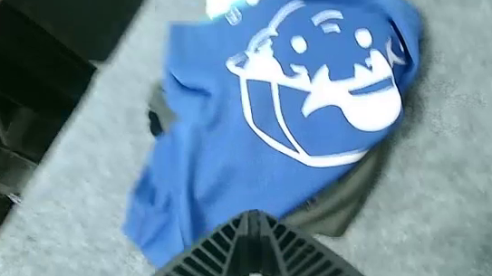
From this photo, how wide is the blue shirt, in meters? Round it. about 0.23 m
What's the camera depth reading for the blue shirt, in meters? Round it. about 0.26 m
